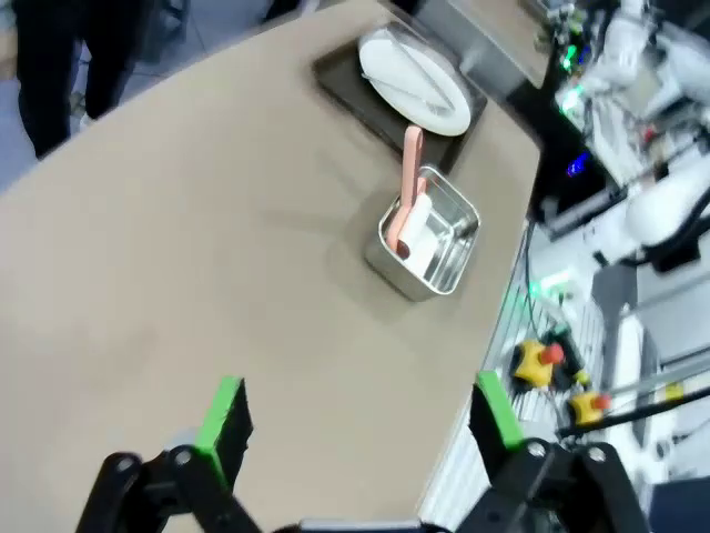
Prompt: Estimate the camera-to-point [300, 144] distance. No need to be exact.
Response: Approximately 21 inches

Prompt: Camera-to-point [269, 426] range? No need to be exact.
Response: Approximately 15 inches

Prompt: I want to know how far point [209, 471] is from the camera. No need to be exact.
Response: Approximately 4 inches

